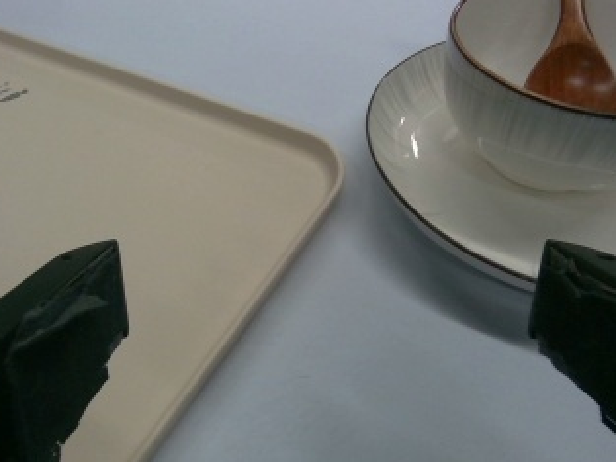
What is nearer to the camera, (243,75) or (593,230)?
(593,230)

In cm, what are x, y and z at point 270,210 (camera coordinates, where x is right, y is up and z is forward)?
(-1.9, 1.1, 21.8)

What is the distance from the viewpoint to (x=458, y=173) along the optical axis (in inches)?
8.71

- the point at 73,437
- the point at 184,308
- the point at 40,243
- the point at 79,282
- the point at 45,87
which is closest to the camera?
the point at 79,282

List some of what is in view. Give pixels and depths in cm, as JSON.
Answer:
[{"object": "ribbed white ceramic bowl", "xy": [564, 134], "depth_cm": 15.2}, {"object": "pale blue-grey tabletop", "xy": [366, 370], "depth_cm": 16.8}, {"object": "reddish-brown wooden spoon", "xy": [573, 69], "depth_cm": 19.6}]

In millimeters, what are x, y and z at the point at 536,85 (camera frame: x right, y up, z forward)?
(106, 68, 200)

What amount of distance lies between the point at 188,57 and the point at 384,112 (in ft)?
0.574

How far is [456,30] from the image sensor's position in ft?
0.640

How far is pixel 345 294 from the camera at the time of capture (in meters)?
0.189

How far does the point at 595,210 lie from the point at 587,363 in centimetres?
15.5

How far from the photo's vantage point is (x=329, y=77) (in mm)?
293

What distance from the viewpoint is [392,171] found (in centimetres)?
21.2

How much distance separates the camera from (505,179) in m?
0.216

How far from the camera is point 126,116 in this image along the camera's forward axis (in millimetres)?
273

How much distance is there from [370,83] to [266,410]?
0.713 feet

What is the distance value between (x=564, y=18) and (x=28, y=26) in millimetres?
415

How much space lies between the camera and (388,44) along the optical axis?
31.6 centimetres

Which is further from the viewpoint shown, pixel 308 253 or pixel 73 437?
pixel 308 253
